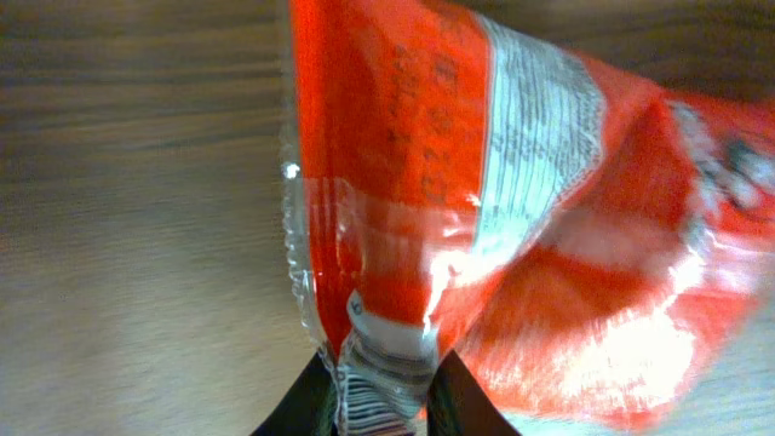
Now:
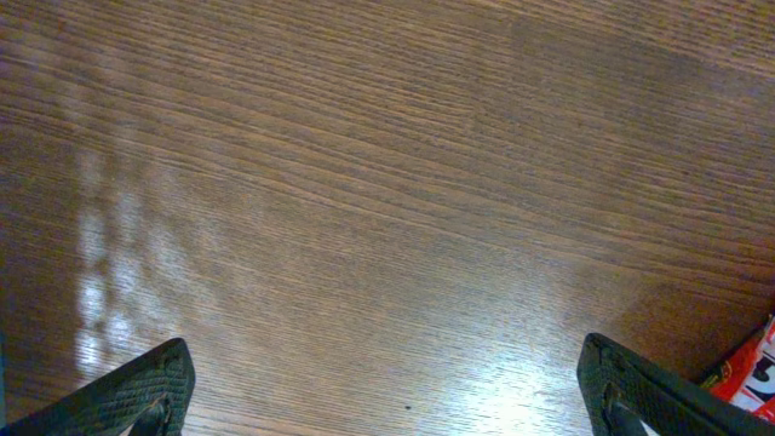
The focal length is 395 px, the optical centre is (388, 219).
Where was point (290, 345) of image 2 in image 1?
out of view
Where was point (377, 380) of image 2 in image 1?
out of view
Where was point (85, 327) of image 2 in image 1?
out of view
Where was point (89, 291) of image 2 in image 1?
out of view
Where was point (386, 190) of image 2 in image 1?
out of view
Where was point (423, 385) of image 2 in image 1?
out of view
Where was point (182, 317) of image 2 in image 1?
out of view
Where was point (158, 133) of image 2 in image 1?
out of view
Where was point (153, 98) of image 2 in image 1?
out of view
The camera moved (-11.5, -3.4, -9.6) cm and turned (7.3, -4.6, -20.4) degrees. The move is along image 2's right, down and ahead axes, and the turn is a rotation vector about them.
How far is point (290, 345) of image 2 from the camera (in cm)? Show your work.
Same point in image 1: out of view, so can't triangulate
Depth by eye ~ 22.1 cm
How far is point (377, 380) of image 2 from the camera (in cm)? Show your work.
Same point in image 1: out of view, so can't triangulate
Depth by eye ~ 22.5 cm
